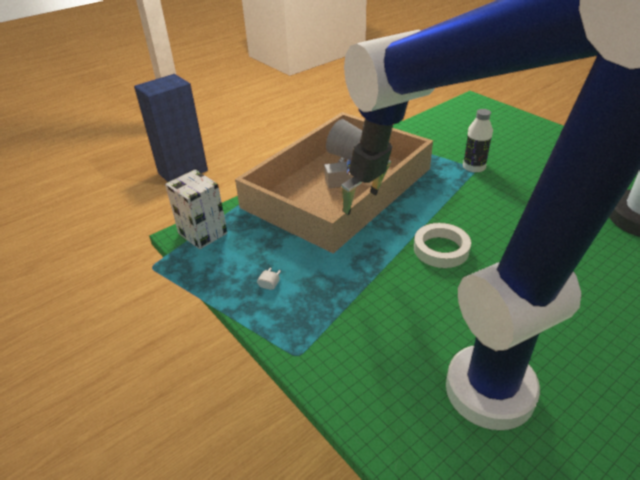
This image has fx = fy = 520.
<question>Which of the block at pixel (336,174) and the box at pixel (197,208) is at the greater distance from the camera?</question>
<answer>I think the block.</answer>
<question>Which is the far one, the charger at pixel (268,279) or the spot at (121,419)?</question>
<answer>It's the spot at (121,419).</answer>
<question>How far back is the spot at (205,122) relative to the spot at (637,199), as seen by the camera, in centimeters?</question>
<answer>The spot at (205,122) sits 178.3 cm further back.</answer>
<question>Let me know how far beyond the spot at (317,220) the spot at (442,109) sits along the viewing direction. Give it in centimeters.</question>
<answer>My estimate is 48.6 cm.</answer>
<question>Farther one, the spot at (464,246) or the spot at (284,161)?</question>
<answer>The more distant is the spot at (284,161).</answer>
<question>How far does the box at pixel (197,208) sit from the block at pixel (336,174), in centimeters?</question>
<answer>Approximately 33.3 cm.</answer>
<question>For the log: distance between the charger at pixel (268,279) and the spot at (121,419), in centimeters?</question>
<answer>Looks like 79.7 cm.</answer>
